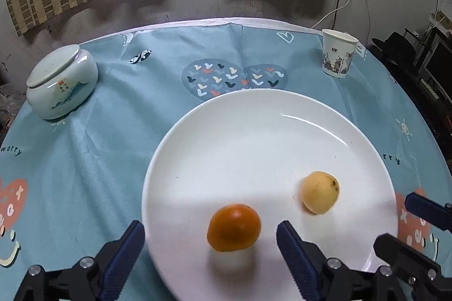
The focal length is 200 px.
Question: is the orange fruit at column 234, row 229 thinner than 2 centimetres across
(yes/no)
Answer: No.

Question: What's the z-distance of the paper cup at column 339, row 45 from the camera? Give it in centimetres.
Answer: Approximately 23.9 centimetres.

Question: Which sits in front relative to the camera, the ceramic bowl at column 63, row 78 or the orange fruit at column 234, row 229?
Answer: The orange fruit.

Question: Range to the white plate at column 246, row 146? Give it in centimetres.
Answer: Approximately 21.0 centimetres.

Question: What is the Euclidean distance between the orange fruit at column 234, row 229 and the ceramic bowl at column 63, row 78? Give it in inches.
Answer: Approximately 11.5 inches.

